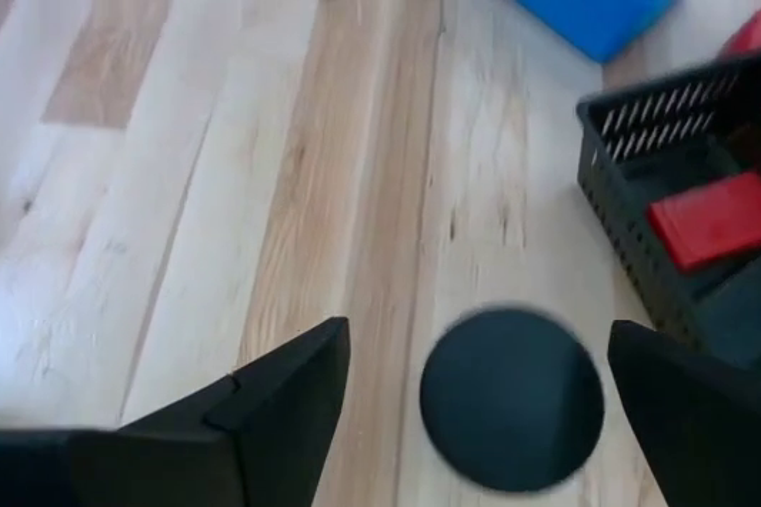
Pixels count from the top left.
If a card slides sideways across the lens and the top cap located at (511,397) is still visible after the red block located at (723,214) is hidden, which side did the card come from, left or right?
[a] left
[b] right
b
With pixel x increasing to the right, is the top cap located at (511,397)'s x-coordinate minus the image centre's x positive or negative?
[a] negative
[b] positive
b
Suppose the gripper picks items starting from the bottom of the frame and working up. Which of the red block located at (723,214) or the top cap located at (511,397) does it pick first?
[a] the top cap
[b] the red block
a
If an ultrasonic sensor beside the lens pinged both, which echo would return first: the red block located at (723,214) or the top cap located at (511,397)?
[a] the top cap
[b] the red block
a
